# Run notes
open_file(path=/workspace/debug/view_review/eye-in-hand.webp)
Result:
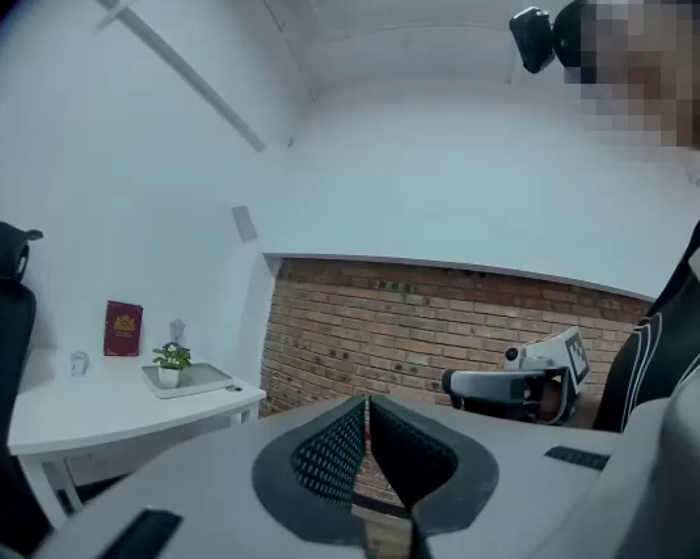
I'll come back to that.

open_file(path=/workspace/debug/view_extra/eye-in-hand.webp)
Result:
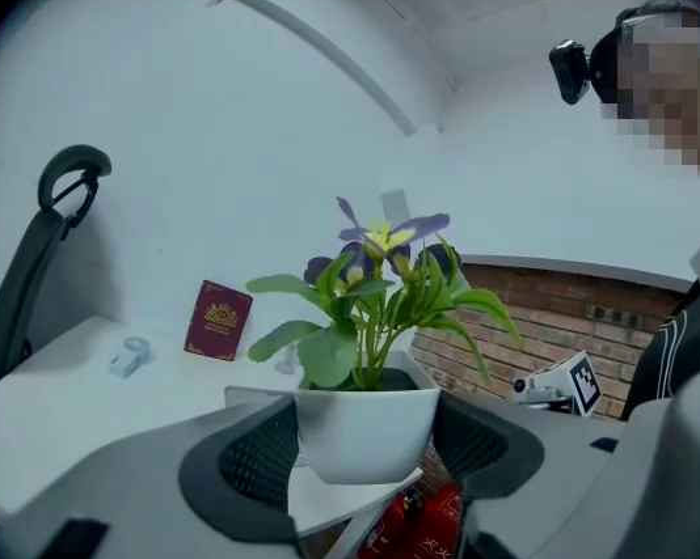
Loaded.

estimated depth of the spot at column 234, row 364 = 54 cm.
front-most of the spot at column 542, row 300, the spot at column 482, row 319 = The spot at column 542, row 300.
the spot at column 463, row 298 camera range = 8 cm.
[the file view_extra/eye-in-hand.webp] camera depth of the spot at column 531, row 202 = 55 cm.
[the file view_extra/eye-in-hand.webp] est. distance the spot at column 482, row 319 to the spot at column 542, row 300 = 24 cm.
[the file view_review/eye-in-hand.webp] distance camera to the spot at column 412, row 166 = 98 cm.
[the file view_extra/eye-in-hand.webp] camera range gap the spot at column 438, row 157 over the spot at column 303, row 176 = 31 cm.
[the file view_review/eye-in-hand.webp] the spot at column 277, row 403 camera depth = 105 cm.
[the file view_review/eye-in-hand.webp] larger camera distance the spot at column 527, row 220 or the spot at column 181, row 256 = The spot at column 181, row 256.
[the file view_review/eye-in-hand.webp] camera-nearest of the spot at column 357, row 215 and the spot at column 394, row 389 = The spot at column 394, row 389.
